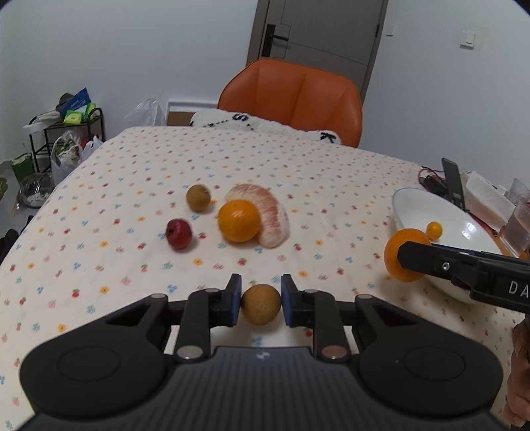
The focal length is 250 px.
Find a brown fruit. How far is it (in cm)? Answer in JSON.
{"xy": [260, 304], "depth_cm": 13.1}
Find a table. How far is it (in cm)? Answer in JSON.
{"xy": [132, 198], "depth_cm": 24.5}
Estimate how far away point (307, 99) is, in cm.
74.7
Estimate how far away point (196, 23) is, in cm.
113.9
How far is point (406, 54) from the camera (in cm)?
104.5
